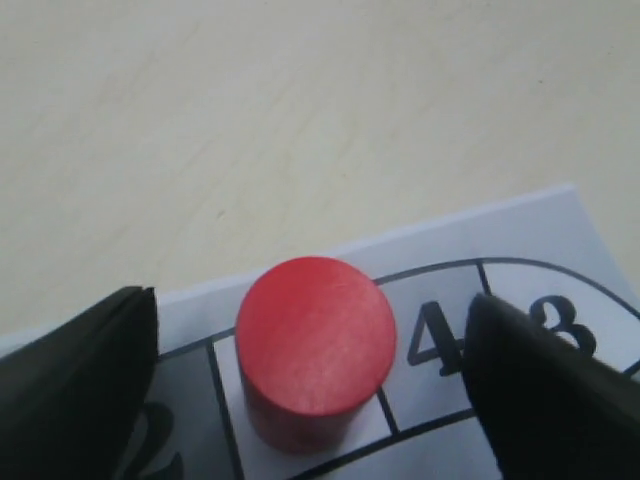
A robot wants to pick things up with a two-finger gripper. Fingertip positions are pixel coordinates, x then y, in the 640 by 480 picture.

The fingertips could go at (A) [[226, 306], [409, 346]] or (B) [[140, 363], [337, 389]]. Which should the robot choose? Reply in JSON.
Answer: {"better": "A", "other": "finger_hits_object"}

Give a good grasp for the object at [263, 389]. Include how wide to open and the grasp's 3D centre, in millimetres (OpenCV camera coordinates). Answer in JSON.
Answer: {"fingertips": [[199, 352], [418, 390]], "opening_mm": 53, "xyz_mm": [-2, 37, 118]}

